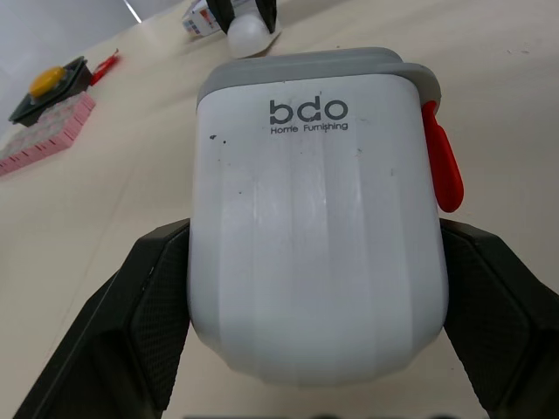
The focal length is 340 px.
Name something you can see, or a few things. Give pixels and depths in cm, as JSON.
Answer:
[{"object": "case", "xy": [314, 217], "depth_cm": 7.6}]

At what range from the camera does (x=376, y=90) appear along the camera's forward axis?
0.09 m

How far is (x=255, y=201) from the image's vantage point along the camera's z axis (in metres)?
0.08

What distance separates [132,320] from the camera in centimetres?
5.9

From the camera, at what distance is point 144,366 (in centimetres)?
6.2

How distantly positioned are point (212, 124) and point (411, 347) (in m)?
0.07

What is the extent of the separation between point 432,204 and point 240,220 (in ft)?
0.15

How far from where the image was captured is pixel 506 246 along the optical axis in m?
0.07

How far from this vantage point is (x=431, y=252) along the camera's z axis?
7.4cm

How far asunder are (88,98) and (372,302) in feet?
1.77

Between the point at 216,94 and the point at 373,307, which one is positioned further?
the point at 216,94

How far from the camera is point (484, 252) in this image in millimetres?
70

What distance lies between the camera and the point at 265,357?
0.07 m

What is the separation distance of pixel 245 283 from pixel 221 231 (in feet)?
0.04

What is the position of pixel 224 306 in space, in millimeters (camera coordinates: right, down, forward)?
(-12, 21, 74)

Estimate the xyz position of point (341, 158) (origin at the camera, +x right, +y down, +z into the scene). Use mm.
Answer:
(14, -12, 80)
